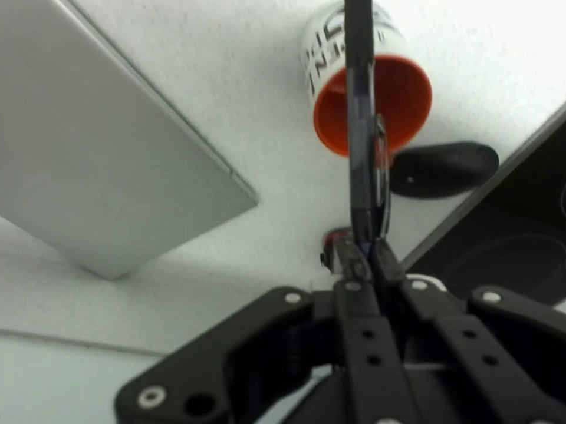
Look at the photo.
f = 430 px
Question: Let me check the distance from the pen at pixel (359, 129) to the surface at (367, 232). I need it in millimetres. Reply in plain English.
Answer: Straight-line distance, the pen at pixel (359, 129) to the surface at (367, 232): 37mm.

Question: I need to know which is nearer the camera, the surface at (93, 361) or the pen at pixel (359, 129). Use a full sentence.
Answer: Of the surface at (93, 361) and the pen at pixel (359, 129), the camera is closer to the pen at pixel (359, 129).

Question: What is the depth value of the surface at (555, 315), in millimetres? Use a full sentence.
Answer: The distance between the lens and the surface at (555, 315) is 112mm.

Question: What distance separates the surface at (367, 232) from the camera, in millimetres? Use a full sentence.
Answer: From the lens, the surface at (367, 232) is about 158mm away.

